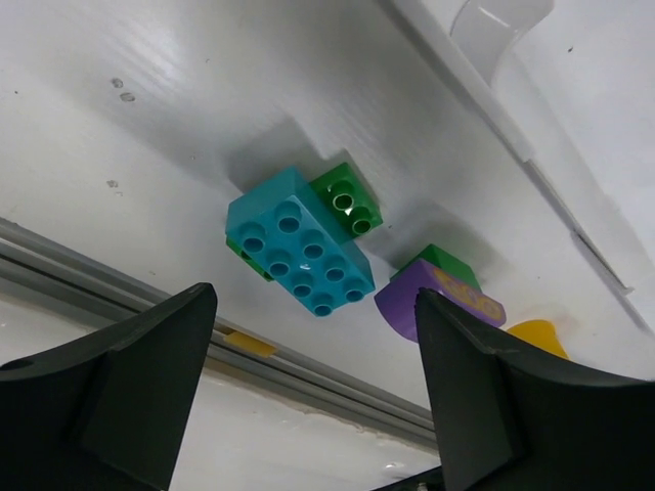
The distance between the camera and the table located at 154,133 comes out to 15.0 cm.
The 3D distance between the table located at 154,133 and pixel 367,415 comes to 26.9 cm.
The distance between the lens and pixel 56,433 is 6.5 cm.
